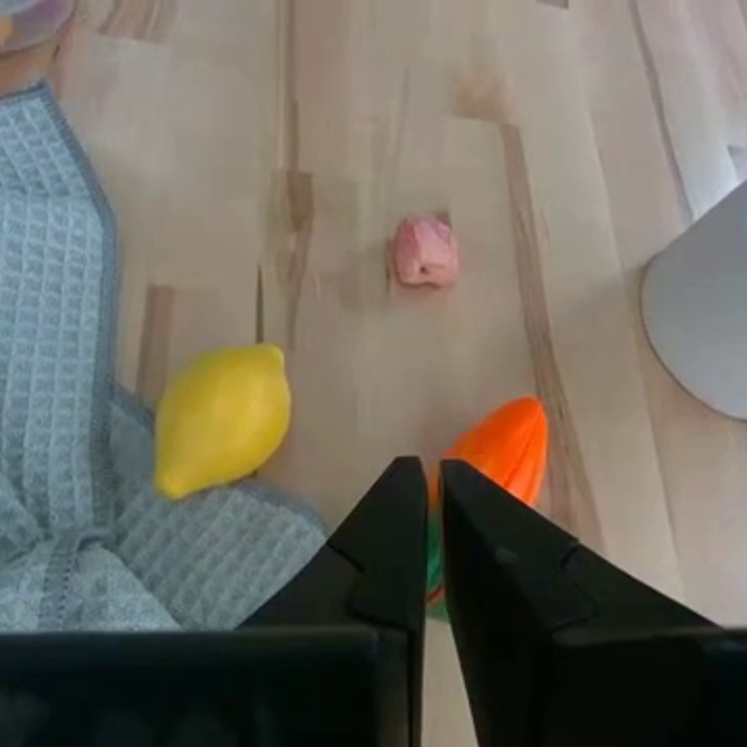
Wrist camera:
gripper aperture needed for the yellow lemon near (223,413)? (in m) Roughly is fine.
0.04 m.

